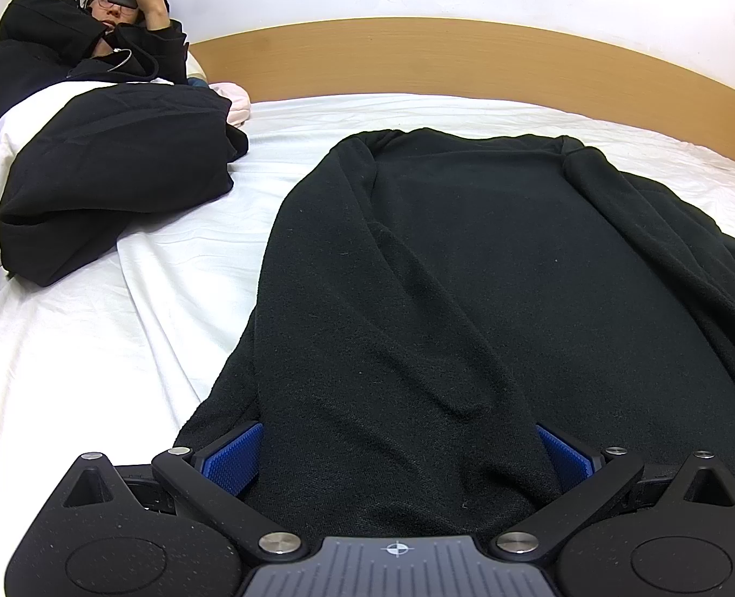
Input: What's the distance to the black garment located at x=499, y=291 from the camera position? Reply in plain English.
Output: Relative to the camera, the black garment located at x=499, y=291 sits at a depth of 21.5 centimetres.
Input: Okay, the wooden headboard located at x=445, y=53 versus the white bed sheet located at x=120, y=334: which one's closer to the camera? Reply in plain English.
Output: Comparing how far the wooden headboard located at x=445, y=53 and the white bed sheet located at x=120, y=334 are from the camera, the nearer is the white bed sheet.
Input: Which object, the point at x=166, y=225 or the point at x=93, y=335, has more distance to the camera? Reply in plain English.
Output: Seen from the camera, of the point at x=166, y=225 and the point at x=93, y=335 the further one is the point at x=166, y=225.
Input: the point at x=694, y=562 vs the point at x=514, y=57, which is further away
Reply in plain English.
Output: Of the point at x=694, y=562 and the point at x=514, y=57, the more remote from the camera is the point at x=514, y=57.
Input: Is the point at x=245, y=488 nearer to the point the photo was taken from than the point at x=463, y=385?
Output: yes
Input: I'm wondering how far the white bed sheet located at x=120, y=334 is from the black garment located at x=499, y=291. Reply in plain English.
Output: Measured point to point, the black garment located at x=499, y=291 and the white bed sheet located at x=120, y=334 are 23.5 centimetres apart.
